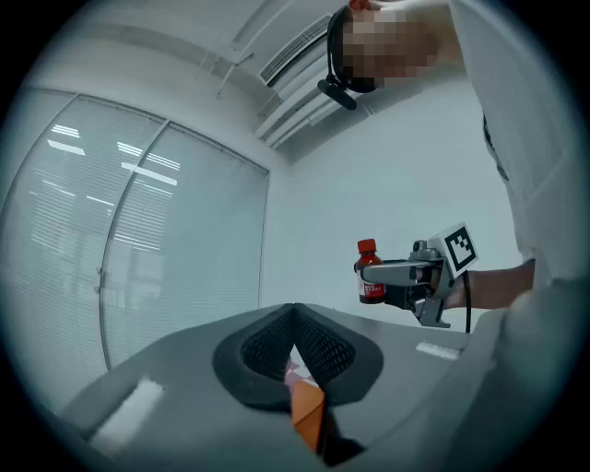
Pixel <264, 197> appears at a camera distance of 132.9 cm.
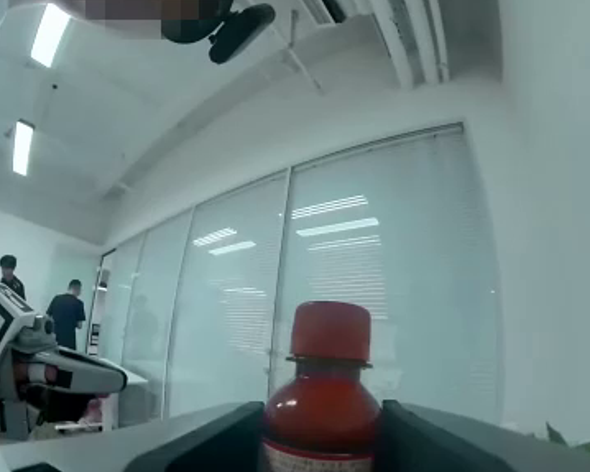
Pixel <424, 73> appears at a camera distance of 127.8 cm.
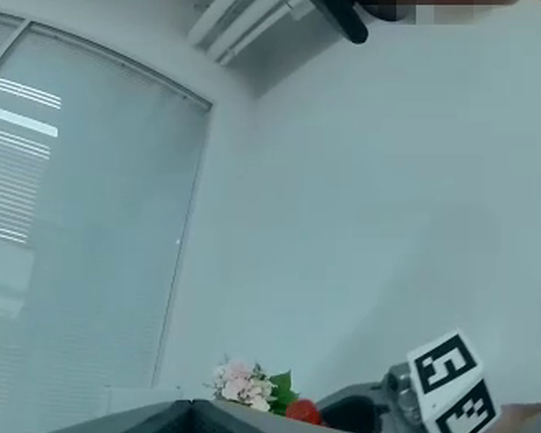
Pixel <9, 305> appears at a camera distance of 50.2 cm.
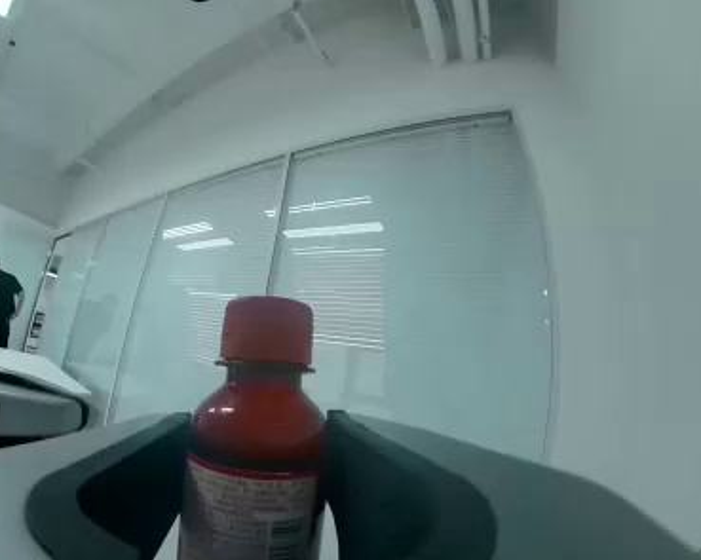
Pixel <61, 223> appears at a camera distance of 227.9 cm.
